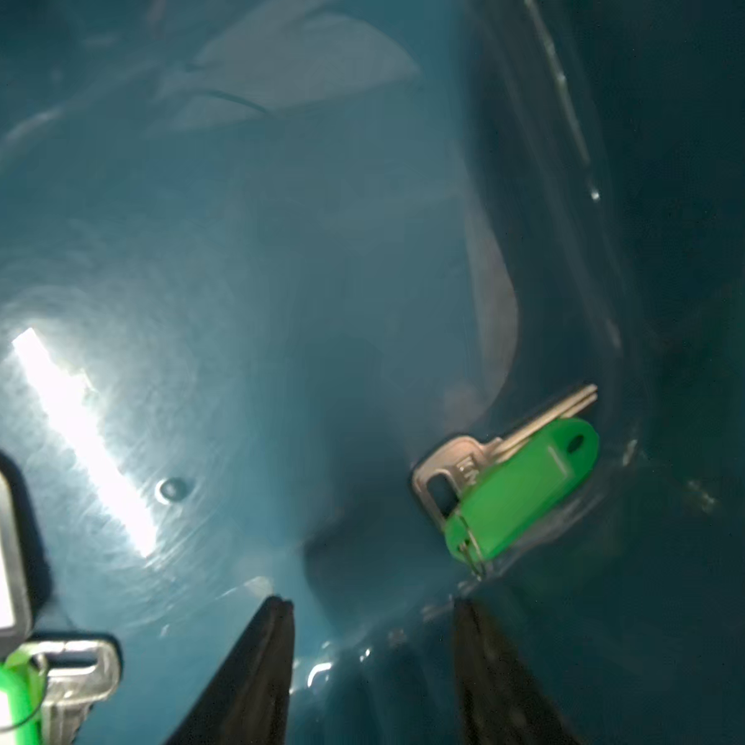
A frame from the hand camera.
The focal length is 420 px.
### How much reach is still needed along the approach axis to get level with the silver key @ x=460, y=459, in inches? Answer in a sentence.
The axial distance from the jaws to the silver key @ x=460, y=459 is 1.0in.

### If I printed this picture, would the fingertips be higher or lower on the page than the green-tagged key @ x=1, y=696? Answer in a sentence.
In the picture, the fingertips appear higher than the green-tagged key @ x=1, y=696.

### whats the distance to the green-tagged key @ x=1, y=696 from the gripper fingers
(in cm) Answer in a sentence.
The gap from the gripper tips to the green-tagged key @ x=1, y=696 is around 9.2cm.

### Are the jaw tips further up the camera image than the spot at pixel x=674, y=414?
No.

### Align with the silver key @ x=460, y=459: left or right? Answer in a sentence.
With the gripper as reference, the silver key @ x=460, y=459 sits to the right.

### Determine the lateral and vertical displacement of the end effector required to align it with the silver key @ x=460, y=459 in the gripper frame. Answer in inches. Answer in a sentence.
The sideways and vertical offset from the gripper's axis to the silver key @ x=460, y=459 is 0.9in right and 0.8in up.

